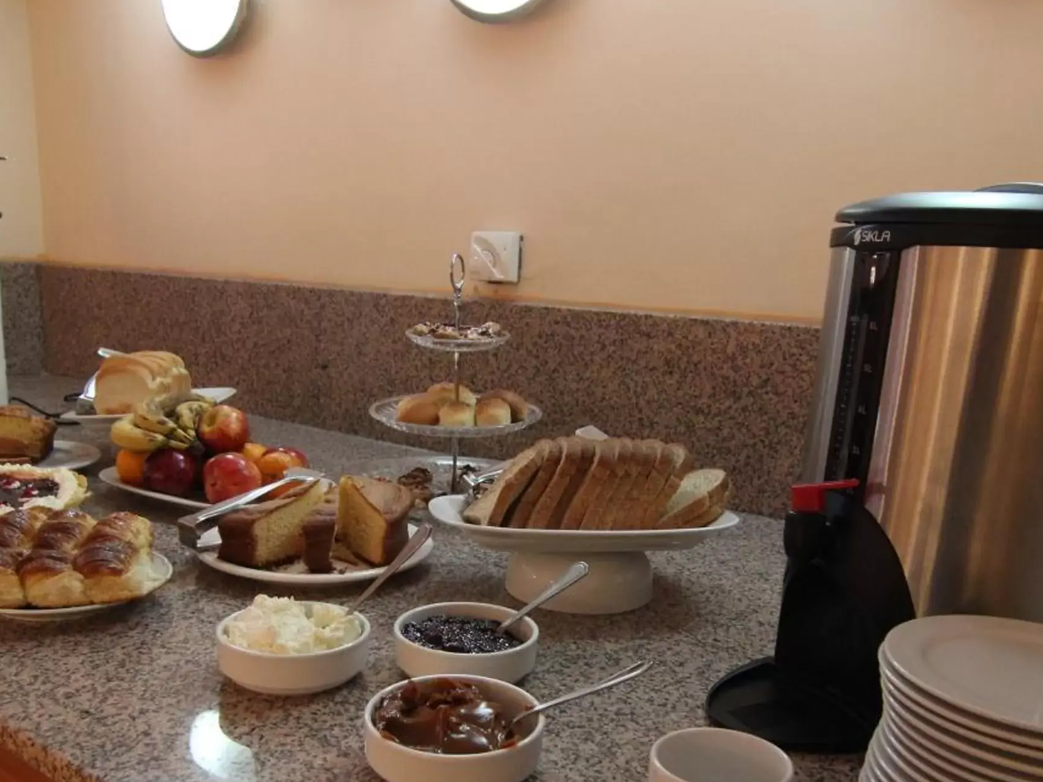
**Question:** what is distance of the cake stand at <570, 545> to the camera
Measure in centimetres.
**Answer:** about 106.2 centimetres

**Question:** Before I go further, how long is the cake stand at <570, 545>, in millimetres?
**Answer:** about 287 millimetres

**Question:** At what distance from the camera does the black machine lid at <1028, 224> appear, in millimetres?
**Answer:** about 775 millimetres

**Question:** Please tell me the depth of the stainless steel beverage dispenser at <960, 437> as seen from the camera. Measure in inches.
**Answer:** about 32.3 inches

